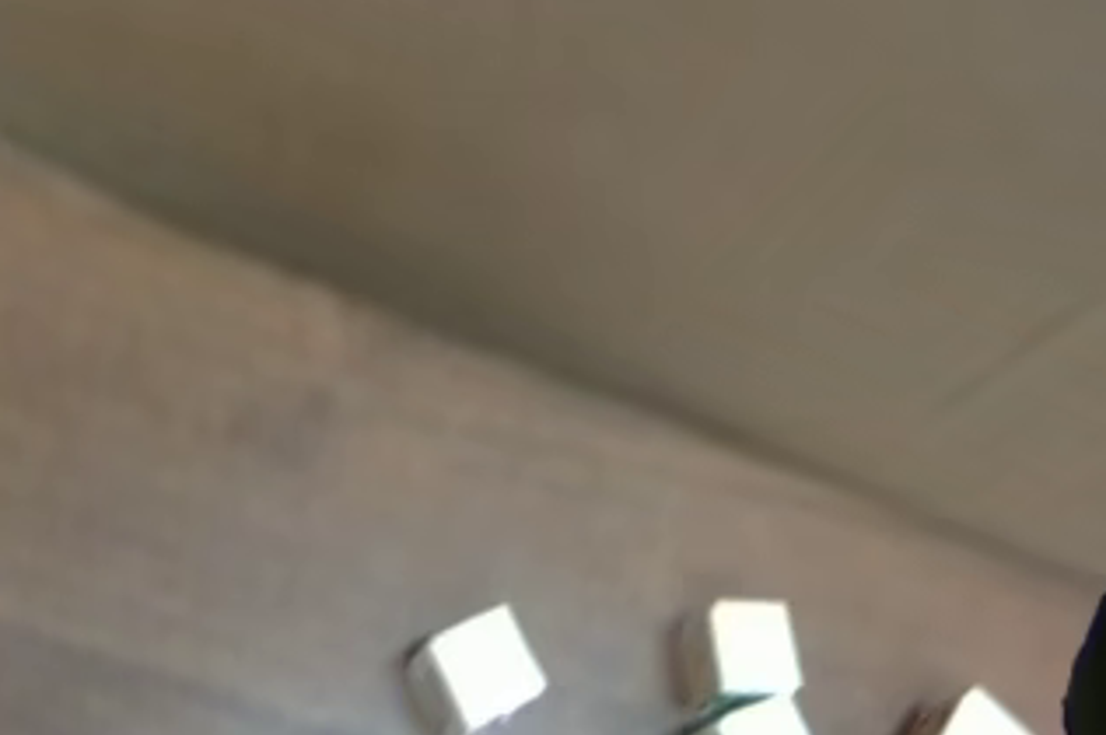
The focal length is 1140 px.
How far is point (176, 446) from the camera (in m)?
0.42
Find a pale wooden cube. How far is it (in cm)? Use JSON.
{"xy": [733, 638], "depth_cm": 40.2}
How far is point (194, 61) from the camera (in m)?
0.44
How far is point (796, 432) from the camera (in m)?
0.49
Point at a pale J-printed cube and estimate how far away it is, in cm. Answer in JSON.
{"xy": [470, 670], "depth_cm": 36.8}
